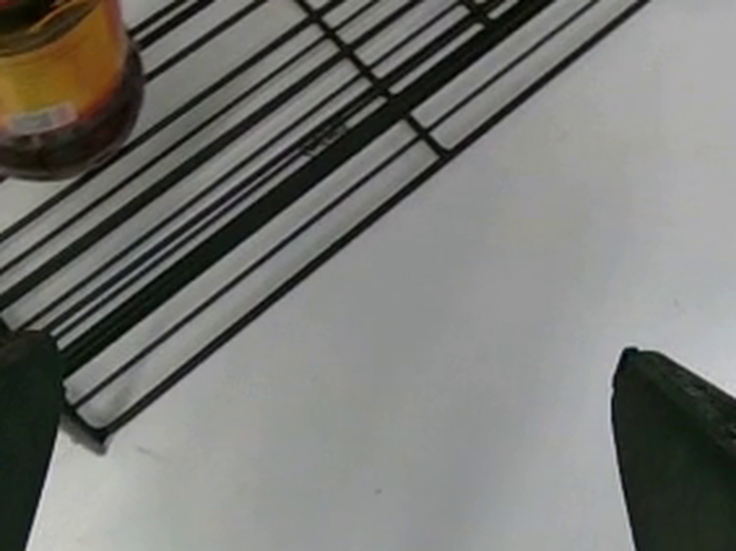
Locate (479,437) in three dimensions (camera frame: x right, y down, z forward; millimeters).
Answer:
(52, 75, 478)

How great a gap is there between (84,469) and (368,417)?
12.9 centimetres

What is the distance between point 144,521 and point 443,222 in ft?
0.648

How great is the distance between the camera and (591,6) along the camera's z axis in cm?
54.6

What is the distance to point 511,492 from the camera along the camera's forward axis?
472mm

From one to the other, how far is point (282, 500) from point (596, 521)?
14.5cm

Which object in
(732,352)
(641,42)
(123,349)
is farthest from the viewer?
(641,42)

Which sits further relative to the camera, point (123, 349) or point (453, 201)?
point (453, 201)

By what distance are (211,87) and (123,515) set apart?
20.8 cm

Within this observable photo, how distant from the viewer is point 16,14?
234 millimetres

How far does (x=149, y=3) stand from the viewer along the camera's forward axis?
1.696 ft

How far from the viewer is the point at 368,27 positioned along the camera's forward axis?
0.526m

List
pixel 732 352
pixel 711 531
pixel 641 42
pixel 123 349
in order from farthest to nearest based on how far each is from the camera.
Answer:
pixel 641 42, pixel 732 352, pixel 123 349, pixel 711 531

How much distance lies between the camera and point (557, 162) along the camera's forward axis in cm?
52.0

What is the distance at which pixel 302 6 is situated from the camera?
1.708 ft

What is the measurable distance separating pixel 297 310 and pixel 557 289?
0.128 m

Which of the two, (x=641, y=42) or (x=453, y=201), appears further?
(x=641, y=42)

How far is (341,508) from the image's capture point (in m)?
0.462

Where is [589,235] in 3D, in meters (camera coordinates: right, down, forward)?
(0.111, -0.020, 0.511)

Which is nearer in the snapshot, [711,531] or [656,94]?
[711,531]

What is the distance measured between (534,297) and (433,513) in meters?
0.115

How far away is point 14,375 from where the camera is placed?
0.439ft

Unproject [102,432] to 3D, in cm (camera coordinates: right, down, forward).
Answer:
(-11.7, 6.9, 45.4)
